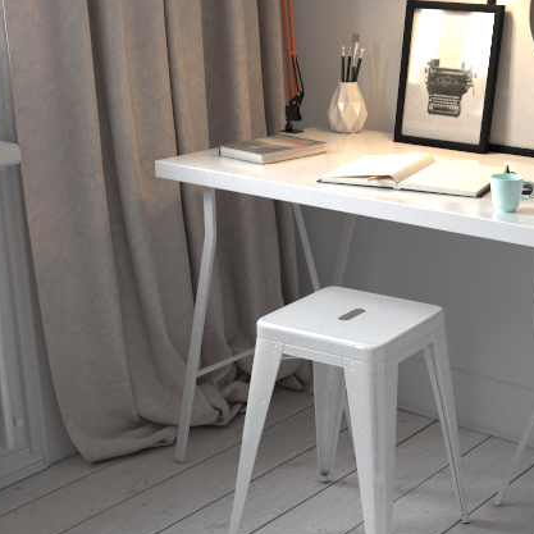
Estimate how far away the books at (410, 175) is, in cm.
241.6
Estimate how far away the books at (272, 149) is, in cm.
265.7
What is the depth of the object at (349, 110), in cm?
292.7
